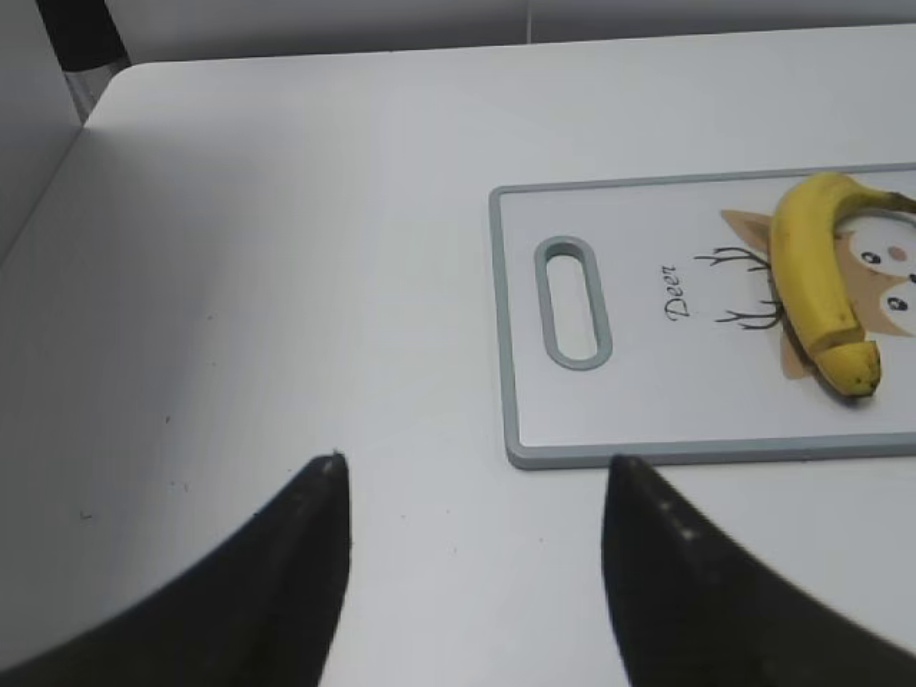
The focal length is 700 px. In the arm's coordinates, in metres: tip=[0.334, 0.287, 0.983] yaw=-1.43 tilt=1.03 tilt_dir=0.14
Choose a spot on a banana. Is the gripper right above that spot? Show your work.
Banana: at (825, 199)
Going straight down, the gripper lands: below the picture
Gap right in the picture ≈ 0.224 m
Gap up in the picture ≈ 0.288 m
Picture right, in the arm's axes = (cos(yaw), sin(yaw)) = (cos(-1.43), sin(-1.43)) = (0.140, -0.990)
Picture up, in the arm's axes = (-sin(yaw), cos(yaw)) = (0.990, 0.140)
Move = gap right · picture right + gap up · picture up = 0.224 · (0.140, -0.990) + 0.288 · (0.990, 0.140) = (0.316, -0.181) m
Target = tip + move = (0.334, 0.287) + (0.316, -0.181) = (0.650, 0.106) m
Distance to move = √(0.316² + (-0.181)²) = 0.364 m
Lined up (within 0.02 m)? 0.364 ≥ 0.02, so no
